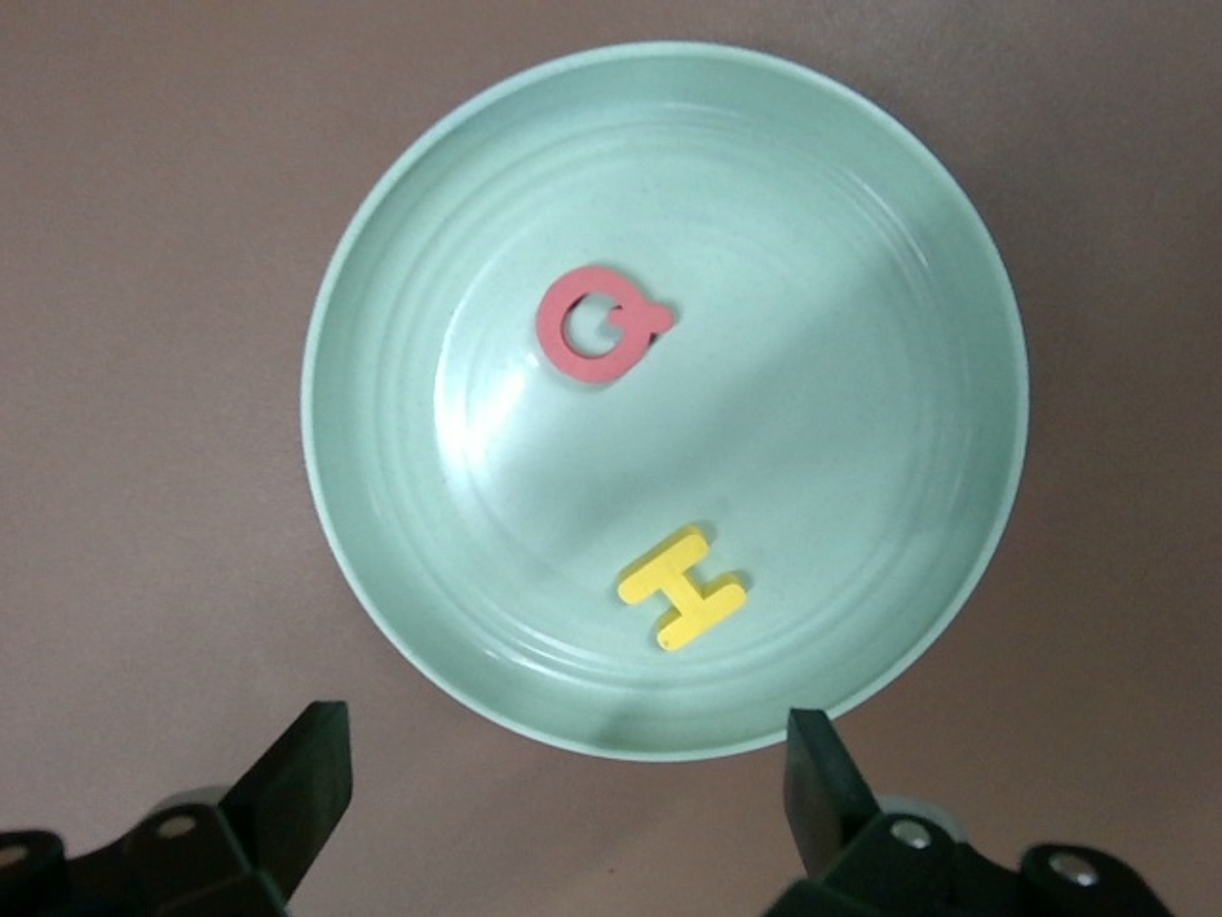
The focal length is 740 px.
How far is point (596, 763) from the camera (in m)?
0.257
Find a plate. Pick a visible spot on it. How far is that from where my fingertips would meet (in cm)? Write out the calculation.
Where the fingertips would meet: at (570, 746), depth ≈ 16.4 cm
Plate: at (860, 383), depth ≈ 21.9 cm
Ahead = object depth - fingertip depth = 21.9 - 16.4 = 5.5 cm
Right of the fingertips ≈ 8.3 cm
Down from the fingertips ≈ -8.7 cm
Straight-line distance = √(ahead² + right² + down²) = √(5.5² + 8.3² + (-8.7)²) = 13.2 cm
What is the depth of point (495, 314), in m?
0.218
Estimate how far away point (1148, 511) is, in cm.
23.3
